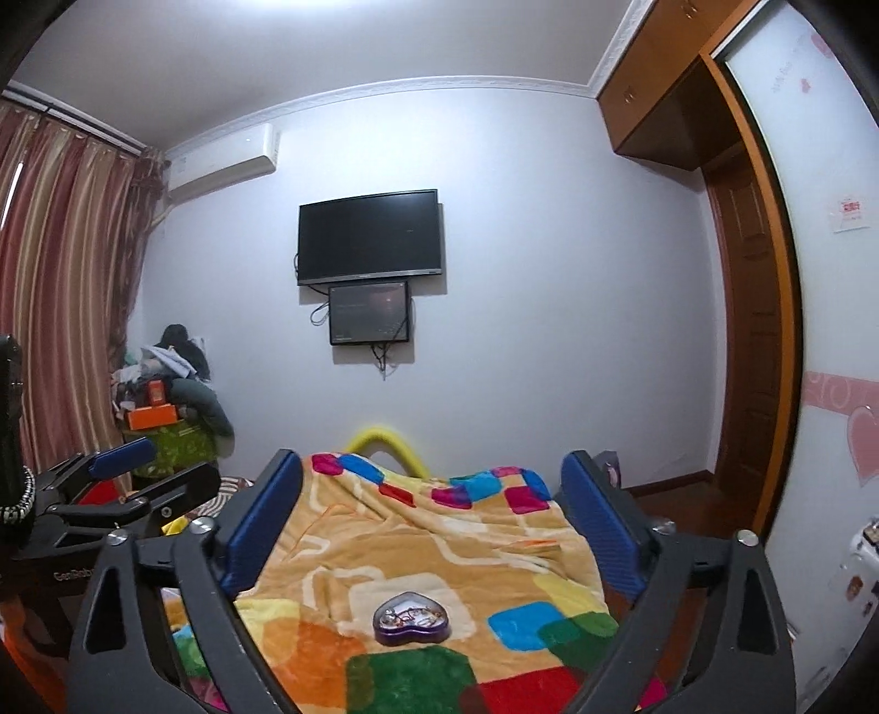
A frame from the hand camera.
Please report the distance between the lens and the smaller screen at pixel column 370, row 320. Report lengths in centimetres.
About 158.6 cm

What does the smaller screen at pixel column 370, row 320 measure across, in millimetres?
About 385 mm

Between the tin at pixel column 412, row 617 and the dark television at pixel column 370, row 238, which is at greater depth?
The dark television

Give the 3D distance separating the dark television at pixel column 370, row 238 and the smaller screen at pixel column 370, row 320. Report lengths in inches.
About 16.0 in

